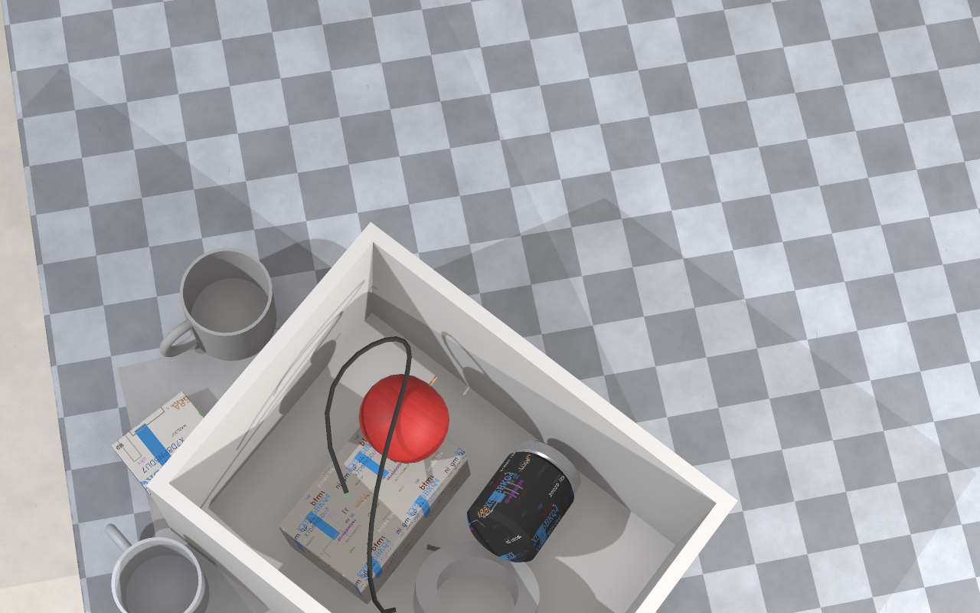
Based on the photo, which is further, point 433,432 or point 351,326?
point 351,326

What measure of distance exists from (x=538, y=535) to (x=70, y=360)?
0.491 metres

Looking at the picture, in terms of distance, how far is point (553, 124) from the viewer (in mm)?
1909

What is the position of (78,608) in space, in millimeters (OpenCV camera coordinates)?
(-586, 429, 2645)

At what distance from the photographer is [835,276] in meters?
1.881

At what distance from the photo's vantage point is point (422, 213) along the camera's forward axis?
6.142ft

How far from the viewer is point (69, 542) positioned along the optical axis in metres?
2.671

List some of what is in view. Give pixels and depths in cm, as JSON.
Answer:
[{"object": "box", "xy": [346, 517], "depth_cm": 170.1}]

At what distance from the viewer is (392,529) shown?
1694 mm

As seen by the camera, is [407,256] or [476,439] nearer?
[407,256]

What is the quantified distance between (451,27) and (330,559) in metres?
0.584

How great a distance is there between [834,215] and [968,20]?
274 millimetres

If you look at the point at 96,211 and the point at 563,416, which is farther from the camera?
the point at 96,211

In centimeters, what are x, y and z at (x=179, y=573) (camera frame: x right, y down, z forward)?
(-29.2, 25.1, 174.8)

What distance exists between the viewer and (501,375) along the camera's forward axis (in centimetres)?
170.5

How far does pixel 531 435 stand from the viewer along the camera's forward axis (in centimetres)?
181.0

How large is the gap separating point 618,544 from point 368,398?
29.7 cm

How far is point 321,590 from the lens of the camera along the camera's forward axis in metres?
1.753
